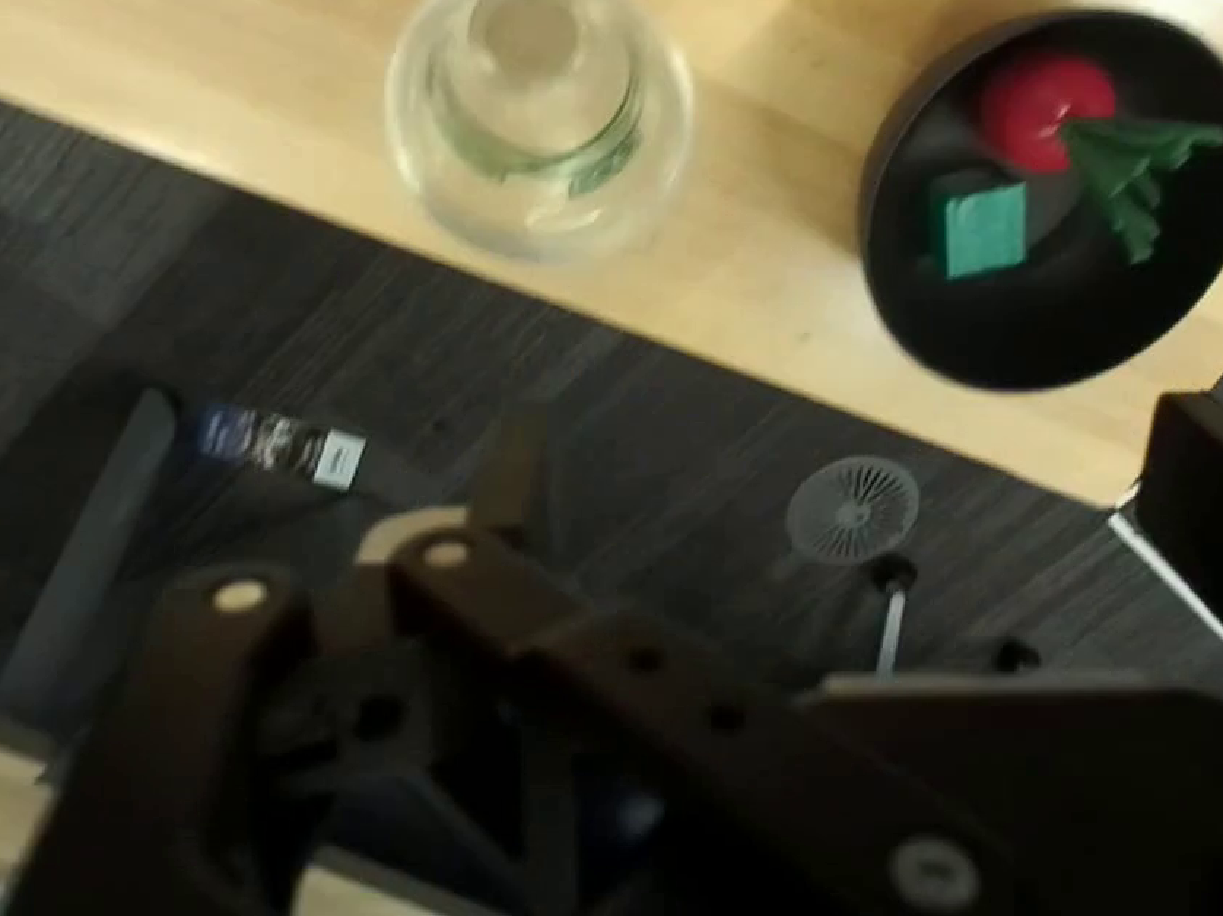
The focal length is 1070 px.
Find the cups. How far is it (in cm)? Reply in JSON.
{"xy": [542, 108], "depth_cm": 44.9}
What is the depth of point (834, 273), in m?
0.500
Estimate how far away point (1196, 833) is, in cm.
7.7
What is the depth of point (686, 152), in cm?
46.4
